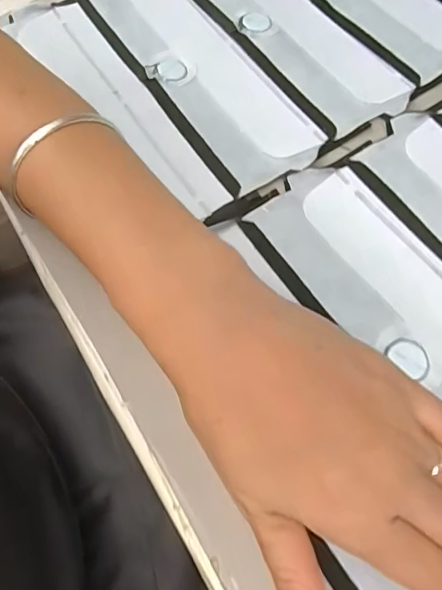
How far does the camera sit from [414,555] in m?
0.19

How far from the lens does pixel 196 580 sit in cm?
43.4

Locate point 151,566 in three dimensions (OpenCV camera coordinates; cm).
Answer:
(-6.2, 22.9, 43.7)

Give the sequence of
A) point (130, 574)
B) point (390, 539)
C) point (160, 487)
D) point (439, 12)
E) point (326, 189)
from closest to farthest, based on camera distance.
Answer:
point (390, 539), point (160, 487), point (326, 189), point (439, 12), point (130, 574)

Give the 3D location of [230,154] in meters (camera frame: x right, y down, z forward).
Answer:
(0.006, -0.094, 0.310)

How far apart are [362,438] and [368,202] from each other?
0.16m

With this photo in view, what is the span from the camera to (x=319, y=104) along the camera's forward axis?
32.3 cm

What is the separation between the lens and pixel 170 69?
32.7cm

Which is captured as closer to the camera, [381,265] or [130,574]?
[381,265]

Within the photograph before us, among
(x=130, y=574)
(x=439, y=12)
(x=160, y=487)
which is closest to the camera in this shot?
(x=160, y=487)

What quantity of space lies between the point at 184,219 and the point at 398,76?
224 millimetres

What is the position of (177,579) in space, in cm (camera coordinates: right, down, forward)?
(-3.9, 23.6, 43.2)

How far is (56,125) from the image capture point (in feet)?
0.67

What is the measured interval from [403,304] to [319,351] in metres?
0.11

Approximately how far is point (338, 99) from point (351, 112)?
0.01 metres

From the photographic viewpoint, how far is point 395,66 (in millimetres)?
335

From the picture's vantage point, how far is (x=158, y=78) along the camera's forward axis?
322mm

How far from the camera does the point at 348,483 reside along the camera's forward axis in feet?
0.61

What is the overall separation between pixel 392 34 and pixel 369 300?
0.21 meters

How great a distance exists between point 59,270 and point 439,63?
29.5cm

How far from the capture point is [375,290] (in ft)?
0.92

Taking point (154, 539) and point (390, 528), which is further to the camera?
point (154, 539)

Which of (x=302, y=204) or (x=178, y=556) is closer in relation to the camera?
(x=302, y=204)
